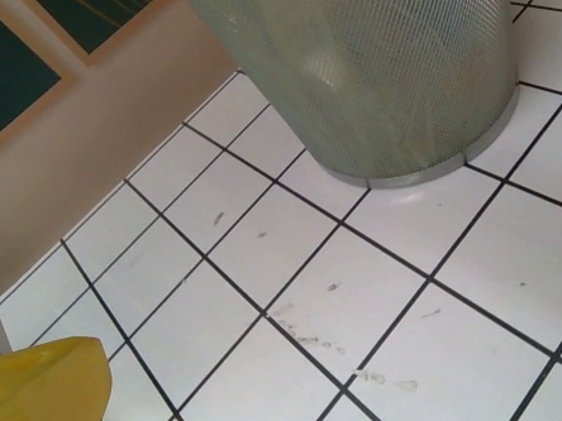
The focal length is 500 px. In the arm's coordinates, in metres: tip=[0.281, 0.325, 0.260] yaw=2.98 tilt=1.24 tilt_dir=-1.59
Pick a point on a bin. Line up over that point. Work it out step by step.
Bin: at (353, 33)
Spot straight below the gripper: below the picture
Gap right in the picture ≈ -0.023 m
Gap up in the picture ≈ 0.237 m
Picture right, in the arm's axes = (cos(yaw), sin(yaw)) = (cos(2.98), sin(2.98)) = (-0.987, 0.161)
Picture up, in the arm's axes = (-sin(yaw), cos(yaw)) = (-0.161, -0.987)
Move = gap right · picture right + gap up · picture up = -0.023 · (-0.987, 0.161) + 0.237 · (-0.161, -0.987) = (-0.015, -0.238) m
Target = tip + move = (0.281, 0.325) + (-0.015, -0.238) = (0.266, 0.087) m
Length of the move = √((-0.015)² + (-0.238)²) = 0.238 m
Lined up before the move (within 0.02 m)? 0.238 ≥ 0.02, so no
